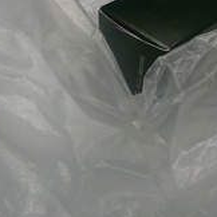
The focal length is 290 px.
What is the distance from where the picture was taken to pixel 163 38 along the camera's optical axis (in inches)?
5.22

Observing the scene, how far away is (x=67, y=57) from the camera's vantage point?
11.0 cm

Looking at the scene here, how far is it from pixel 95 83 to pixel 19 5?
5.9 cm

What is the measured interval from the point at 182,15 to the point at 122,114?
0.242ft

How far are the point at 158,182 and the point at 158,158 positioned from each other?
0.034ft

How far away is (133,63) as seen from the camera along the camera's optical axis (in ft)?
0.48

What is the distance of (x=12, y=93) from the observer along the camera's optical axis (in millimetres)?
129

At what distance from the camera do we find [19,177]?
126 mm

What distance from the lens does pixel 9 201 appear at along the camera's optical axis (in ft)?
0.41

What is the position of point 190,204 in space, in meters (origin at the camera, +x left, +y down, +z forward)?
(-0.034, 0.039, 0.123)

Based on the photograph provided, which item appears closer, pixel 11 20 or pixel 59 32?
pixel 59 32

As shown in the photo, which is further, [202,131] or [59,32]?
[202,131]

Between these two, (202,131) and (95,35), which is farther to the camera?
(202,131)

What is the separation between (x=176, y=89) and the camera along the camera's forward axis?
9.7 cm

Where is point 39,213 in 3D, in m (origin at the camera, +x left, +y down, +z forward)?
(0.029, 0.044, 0.122)

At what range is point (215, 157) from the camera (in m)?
0.13

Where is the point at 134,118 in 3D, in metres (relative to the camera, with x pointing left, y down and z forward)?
(-0.009, 0.003, 0.097)

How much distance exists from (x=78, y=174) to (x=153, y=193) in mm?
33

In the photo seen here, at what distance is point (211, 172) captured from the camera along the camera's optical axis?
128 millimetres

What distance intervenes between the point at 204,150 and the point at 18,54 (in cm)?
9.8
